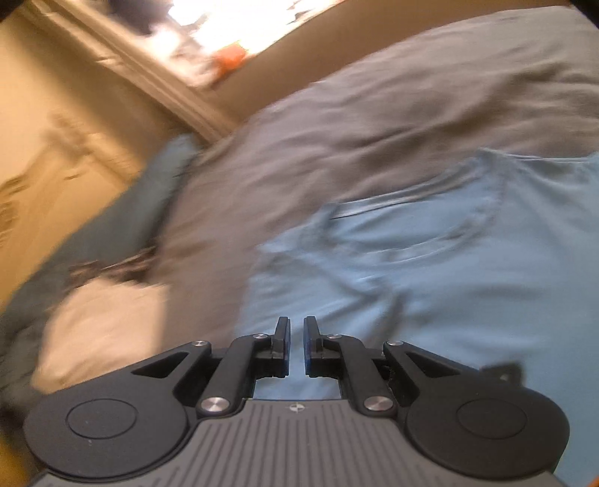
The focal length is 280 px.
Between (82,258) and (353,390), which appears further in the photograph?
(82,258)

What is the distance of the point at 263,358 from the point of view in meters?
0.090

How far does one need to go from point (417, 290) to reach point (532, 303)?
9.9 centimetres

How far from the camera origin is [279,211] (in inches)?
16.17

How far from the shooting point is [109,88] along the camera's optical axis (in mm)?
1150

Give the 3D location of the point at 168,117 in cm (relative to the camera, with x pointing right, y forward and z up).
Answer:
(-73.1, 129.9, 79.4)

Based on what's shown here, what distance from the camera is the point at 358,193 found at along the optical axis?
32.9 cm

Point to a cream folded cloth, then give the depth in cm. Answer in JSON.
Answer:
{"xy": [100, 330], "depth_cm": 44.9}

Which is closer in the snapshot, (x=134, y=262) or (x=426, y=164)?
(x=426, y=164)

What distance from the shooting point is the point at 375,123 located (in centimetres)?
38.4

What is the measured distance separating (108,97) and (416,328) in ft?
6.013

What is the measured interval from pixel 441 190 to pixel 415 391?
24.6cm

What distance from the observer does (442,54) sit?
1.230 feet

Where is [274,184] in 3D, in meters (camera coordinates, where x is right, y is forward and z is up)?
(-0.043, 0.473, 0.130)

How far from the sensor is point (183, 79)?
1259 mm

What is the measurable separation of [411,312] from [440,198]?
120 mm

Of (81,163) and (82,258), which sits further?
(81,163)

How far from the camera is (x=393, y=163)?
0.317 meters
